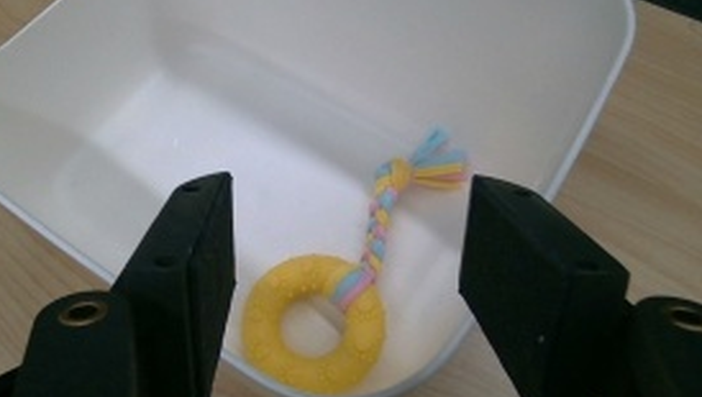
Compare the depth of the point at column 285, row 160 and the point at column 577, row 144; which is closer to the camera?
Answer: The point at column 577, row 144
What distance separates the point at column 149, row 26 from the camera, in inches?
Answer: 13.2 inches
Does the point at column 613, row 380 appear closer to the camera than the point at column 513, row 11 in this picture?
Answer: Yep
